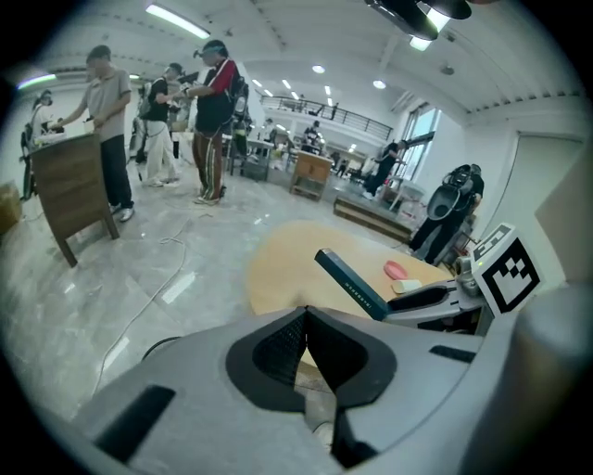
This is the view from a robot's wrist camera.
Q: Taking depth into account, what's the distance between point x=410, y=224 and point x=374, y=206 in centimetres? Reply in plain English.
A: A string stretched from point x=410, y=224 to point x=374, y=206 would measure 78 centimetres.
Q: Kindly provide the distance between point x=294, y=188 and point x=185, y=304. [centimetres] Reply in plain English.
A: Between point x=294, y=188 and point x=185, y=304, the distance is 242 centimetres.
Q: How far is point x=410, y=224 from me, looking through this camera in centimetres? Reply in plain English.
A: The photo places point x=410, y=224 at a depth of 223 centimetres.
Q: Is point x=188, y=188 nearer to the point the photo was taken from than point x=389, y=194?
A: Yes.
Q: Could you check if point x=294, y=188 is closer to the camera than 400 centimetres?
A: Yes.
